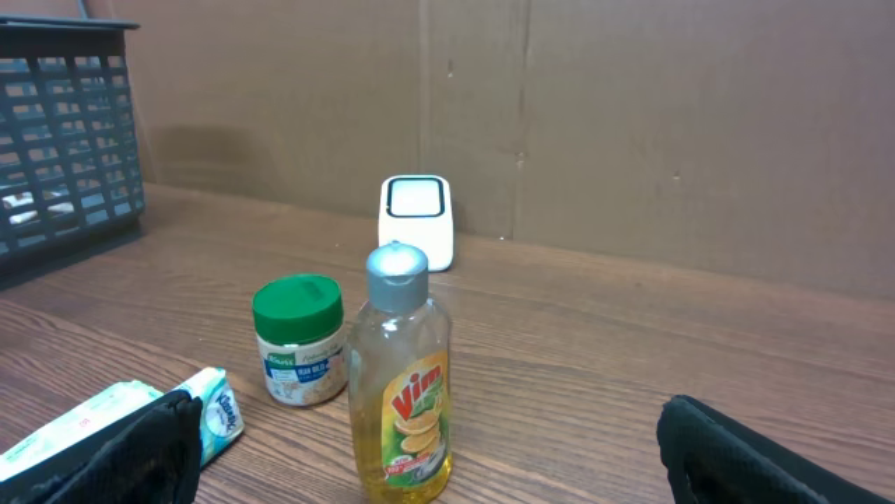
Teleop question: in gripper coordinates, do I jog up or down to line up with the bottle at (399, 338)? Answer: down
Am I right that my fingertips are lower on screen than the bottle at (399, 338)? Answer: yes
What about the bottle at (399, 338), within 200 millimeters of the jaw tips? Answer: yes
